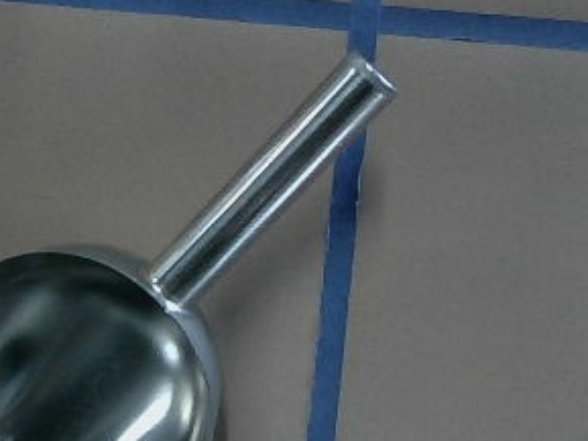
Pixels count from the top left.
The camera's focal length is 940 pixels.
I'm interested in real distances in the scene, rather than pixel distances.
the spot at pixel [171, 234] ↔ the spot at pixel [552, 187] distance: 13.4 cm
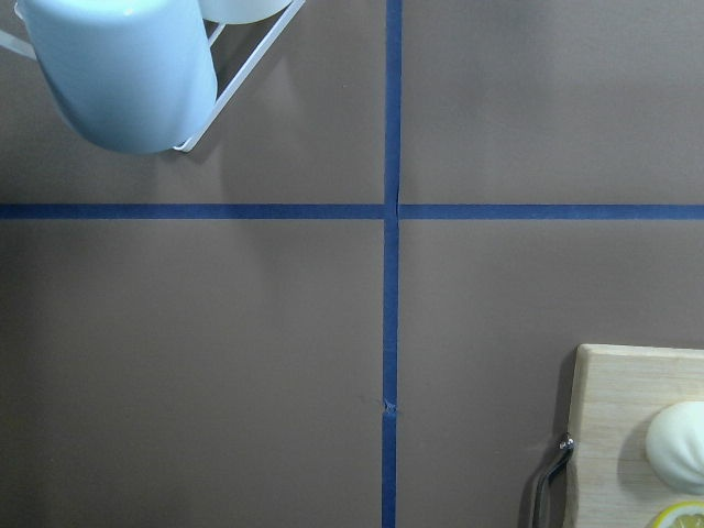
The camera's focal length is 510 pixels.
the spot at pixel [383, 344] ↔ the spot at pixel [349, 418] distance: 5.9 cm
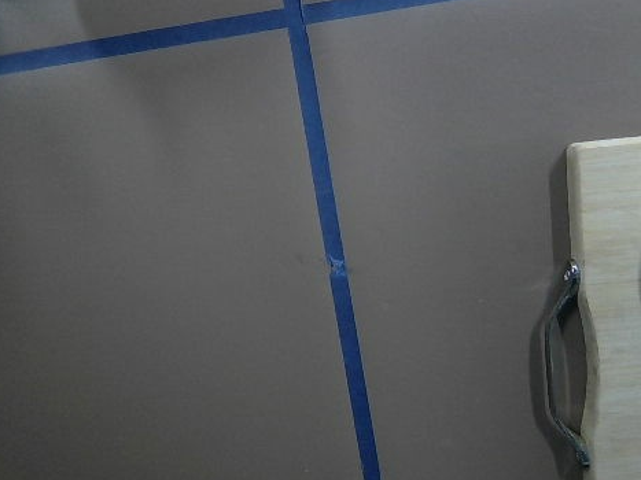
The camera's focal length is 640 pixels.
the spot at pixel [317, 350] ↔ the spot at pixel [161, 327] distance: 9.0 cm
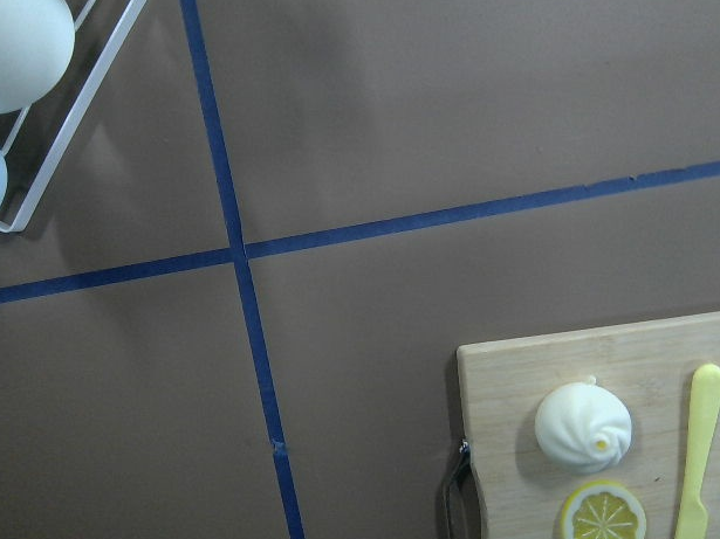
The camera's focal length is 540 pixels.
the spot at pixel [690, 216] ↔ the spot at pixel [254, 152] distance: 30.1 cm
